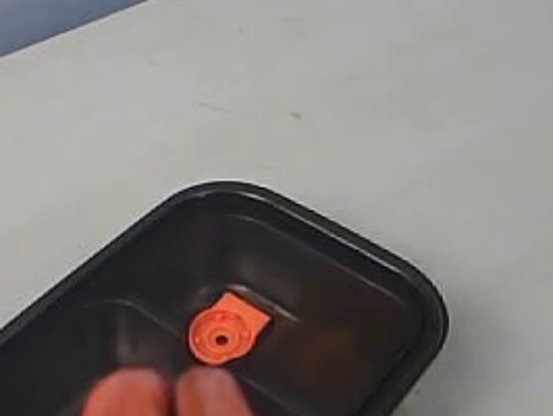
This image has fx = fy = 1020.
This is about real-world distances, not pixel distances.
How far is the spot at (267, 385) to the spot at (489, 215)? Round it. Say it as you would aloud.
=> twenty-one centimetres
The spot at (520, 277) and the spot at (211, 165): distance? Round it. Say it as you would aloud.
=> nineteen centimetres
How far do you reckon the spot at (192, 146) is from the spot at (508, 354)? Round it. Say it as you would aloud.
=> twenty-three centimetres
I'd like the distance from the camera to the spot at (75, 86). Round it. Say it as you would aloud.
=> seventy centimetres
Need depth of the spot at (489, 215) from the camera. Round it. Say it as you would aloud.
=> sixty-three centimetres
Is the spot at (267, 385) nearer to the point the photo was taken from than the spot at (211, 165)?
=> yes
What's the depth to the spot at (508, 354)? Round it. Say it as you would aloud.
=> fifty-five centimetres
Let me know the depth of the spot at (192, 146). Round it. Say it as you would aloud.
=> sixty-six centimetres
